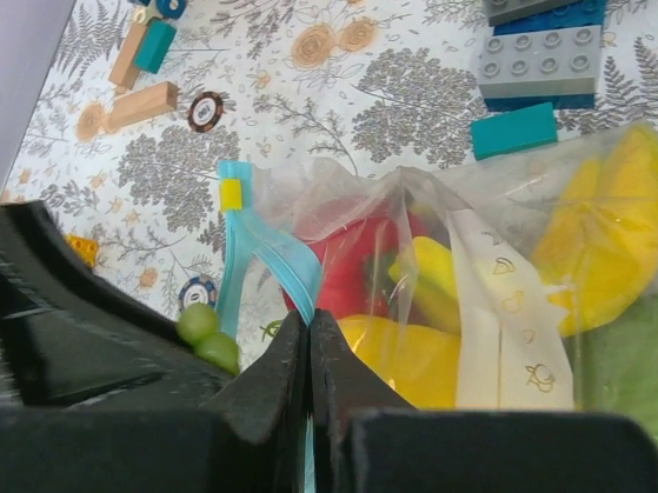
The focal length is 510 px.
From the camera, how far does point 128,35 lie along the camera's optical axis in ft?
1.726

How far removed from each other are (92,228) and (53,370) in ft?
1.179

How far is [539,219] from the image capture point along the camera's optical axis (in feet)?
0.986

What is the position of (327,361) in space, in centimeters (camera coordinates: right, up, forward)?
(0.0, -2.3, 10.1)

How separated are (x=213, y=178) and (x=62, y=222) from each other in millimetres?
207

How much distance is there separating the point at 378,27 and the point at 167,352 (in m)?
0.312

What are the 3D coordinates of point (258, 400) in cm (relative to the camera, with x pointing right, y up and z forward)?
(-1.2, -2.5, 8.2)

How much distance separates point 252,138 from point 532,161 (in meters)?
0.228

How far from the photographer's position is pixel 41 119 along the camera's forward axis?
59.8cm

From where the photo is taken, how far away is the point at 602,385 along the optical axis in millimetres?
213

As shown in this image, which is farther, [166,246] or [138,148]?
[138,148]

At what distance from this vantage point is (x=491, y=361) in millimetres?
200

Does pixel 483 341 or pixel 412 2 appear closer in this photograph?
pixel 483 341

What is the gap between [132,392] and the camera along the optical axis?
0.636 ft

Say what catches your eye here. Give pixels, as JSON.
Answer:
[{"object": "clear crinkly zip-top bag", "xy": [498, 326]}]

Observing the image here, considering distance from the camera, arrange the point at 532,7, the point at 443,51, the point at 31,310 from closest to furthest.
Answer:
the point at 31,310, the point at 532,7, the point at 443,51

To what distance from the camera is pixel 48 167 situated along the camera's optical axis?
1.870 feet

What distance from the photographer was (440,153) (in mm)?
354
